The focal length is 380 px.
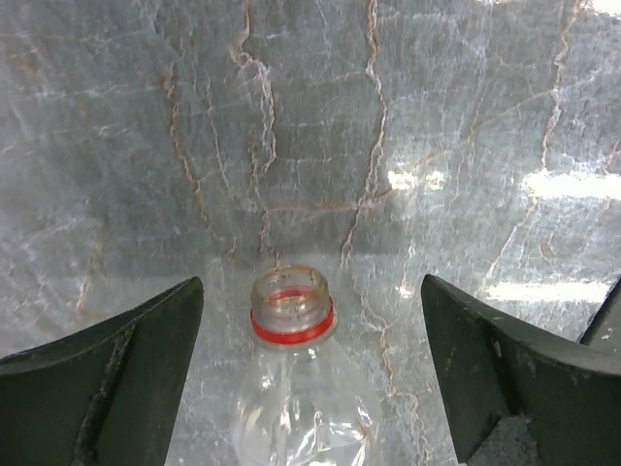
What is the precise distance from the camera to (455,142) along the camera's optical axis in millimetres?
143

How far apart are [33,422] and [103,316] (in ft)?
0.380

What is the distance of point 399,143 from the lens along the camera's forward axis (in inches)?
5.54

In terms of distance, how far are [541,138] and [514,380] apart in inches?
4.13

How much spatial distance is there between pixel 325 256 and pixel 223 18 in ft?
0.310

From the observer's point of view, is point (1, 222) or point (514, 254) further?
point (514, 254)

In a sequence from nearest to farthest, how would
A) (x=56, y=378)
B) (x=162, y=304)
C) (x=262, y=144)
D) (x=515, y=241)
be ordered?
(x=56, y=378) < (x=162, y=304) < (x=262, y=144) < (x=515, y=241)

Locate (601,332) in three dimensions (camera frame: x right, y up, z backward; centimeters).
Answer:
(15.7, -5.4, -20.7)

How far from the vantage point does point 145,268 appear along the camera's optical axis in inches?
6.13

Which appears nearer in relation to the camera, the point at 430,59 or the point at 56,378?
the point at 56,378

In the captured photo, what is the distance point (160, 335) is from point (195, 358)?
8.4cm

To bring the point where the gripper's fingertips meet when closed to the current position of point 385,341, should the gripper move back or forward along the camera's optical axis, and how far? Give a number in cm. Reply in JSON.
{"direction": "forward", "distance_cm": 4.3}

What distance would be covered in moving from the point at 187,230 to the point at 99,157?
0.040 meters

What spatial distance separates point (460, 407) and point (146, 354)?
0.089m

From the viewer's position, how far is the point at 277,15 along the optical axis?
0.380 feet

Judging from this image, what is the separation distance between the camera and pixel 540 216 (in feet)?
0.539

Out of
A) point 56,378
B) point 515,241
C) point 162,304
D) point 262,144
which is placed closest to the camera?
point 56,378

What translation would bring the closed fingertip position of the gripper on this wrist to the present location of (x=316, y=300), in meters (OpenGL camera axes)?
(0.002, -0.010, -0.013)

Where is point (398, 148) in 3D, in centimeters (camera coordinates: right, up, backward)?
(3.1, 3.2, -14.2)

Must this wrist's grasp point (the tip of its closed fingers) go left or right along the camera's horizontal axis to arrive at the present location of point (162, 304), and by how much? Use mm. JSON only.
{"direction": "left", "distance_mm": 43}

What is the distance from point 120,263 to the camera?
15.3 cm

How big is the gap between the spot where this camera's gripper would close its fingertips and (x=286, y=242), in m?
0.020

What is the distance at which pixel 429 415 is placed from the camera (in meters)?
0.229

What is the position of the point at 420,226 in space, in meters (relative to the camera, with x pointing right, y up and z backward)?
(0.044, 0.003, -0.160)

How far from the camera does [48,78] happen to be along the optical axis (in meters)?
0.117

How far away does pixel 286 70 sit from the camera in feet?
0.406
